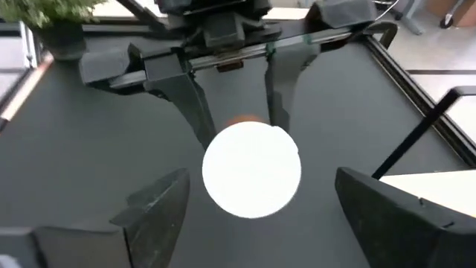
the white cap at column 252, row 170 sideways distance from gripper ... 5 millimetres left.
